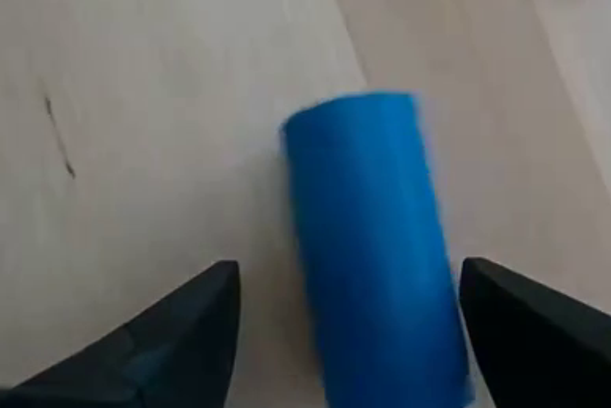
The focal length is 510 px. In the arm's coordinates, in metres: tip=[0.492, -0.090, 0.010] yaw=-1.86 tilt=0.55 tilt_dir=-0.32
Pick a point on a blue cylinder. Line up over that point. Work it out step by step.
Blue cylinder: pixel (372, 255)
Spot straight below the gripper: (346, 287)
Offset right in the image ≈ 0.003 m
Offset up in the image ≈ 0.005 m
Image right, in the arm's axes = (cos(yaw), sin(yaw)) = (cos(-1.86), sin(-1.86)) = (-0.285, -0.958)
Image up, in the arm's axes = (-sin(yaw), cos(yaw)) = (0.958, -0.285)
Move = offset right * image right + offset up * image up = 0.003 * (-0.285, -0.958) + 0.005 * (0.958, -0.285) = (0.004, -0.004) m
Goal = tip + move = (0.492, -0.090) + (0.004, -0.004) = (0.496, -0.094) m
Distance to move = sqrt(0.004^2 + (-0.004)^2) = 0.006 m
Lined up before moving (within 0.02 m)? 0.006 < 0.02, so yes
